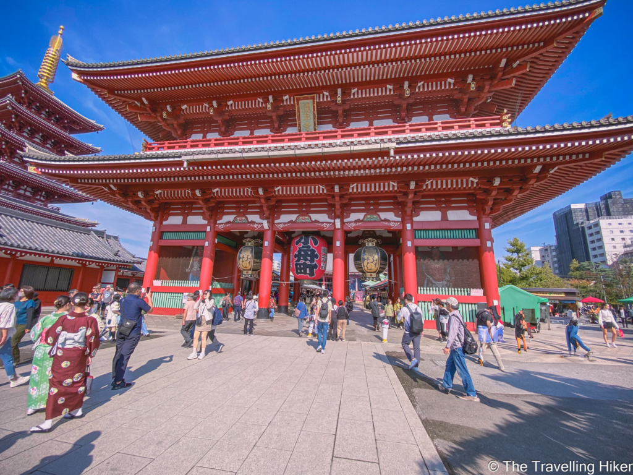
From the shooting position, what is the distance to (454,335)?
4719 millimetres

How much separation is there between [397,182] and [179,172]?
9.72 metres

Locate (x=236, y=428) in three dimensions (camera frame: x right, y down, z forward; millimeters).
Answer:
(-1002, 2388, 3205)

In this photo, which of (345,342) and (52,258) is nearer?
(345,342)

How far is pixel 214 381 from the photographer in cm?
480

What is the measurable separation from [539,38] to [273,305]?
16.0 m

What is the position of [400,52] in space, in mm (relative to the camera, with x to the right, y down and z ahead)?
(3431, -7557, 10484)

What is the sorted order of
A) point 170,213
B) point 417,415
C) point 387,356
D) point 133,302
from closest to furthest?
point 417,415 → point 133,302 → point 387,356 → point 170,213

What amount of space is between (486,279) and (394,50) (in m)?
10.1

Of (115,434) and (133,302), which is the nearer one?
(115,434)

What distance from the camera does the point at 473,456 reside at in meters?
2.88

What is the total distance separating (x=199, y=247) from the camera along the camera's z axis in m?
14.2

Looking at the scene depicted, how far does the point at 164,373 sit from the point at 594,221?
106 metres

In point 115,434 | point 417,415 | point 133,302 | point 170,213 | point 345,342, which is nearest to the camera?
point 115,434

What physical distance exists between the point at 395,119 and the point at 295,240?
25.8 ft

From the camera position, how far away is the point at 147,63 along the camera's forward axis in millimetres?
11734

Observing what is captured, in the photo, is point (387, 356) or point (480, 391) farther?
point (387, 356)

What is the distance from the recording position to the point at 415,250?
1195 cm

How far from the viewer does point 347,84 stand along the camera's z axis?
1213 centimetres

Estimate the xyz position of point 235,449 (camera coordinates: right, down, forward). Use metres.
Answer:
(-0.88, 2.30, 2.78)

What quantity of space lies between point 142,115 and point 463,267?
18.2m

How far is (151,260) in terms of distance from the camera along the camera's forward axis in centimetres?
1388

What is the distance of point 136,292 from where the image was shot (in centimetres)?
500
